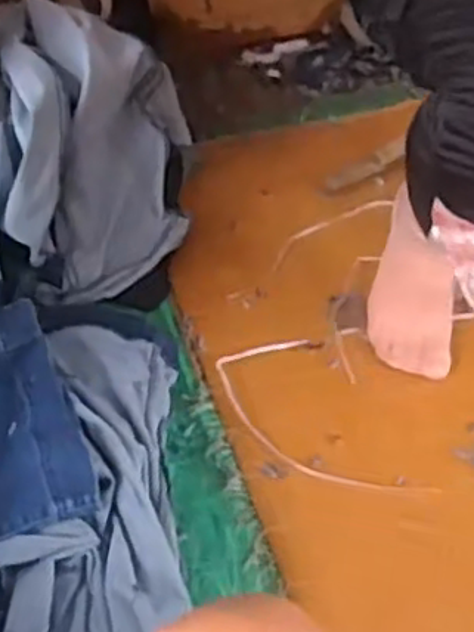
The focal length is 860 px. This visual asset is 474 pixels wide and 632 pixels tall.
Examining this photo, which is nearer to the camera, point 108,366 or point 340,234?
point 108,366

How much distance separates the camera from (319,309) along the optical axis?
1.02 meters

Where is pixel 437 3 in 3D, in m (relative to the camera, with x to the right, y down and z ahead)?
(0.153, -0.239, 0.700)

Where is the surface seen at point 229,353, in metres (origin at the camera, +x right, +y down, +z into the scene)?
(-0.008, 0.042, 0.955)

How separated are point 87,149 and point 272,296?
273 millimetres

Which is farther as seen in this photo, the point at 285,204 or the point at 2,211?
the point at 285,204

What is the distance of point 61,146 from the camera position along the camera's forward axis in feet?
3.22

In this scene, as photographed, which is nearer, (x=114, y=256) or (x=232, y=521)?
(x=232, y=521)

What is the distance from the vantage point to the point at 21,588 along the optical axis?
68.9cm

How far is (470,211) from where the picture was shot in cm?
65.7

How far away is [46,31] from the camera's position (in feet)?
3.47

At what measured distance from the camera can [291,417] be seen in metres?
0.92

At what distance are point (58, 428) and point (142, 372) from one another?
15.8 centimetres

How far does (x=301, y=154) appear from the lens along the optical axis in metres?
1.22

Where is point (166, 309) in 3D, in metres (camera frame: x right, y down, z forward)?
(-0.084, -0.008, 1.021)

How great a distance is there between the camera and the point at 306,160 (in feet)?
3.97

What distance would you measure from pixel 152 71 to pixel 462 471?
594mm

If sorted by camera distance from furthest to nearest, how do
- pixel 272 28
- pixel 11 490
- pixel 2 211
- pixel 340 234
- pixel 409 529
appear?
pixel 272 28 → pixel 340 234 → pixel 2 211 → pixel 409 529 → pixel 11 490

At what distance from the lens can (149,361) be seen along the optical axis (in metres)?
0.89

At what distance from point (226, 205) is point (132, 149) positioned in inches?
5.91

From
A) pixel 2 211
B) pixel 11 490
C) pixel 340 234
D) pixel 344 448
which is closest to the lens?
pixel 11 490

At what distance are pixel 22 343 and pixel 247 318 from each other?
11.45 inches

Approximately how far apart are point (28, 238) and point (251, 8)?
2.080ft
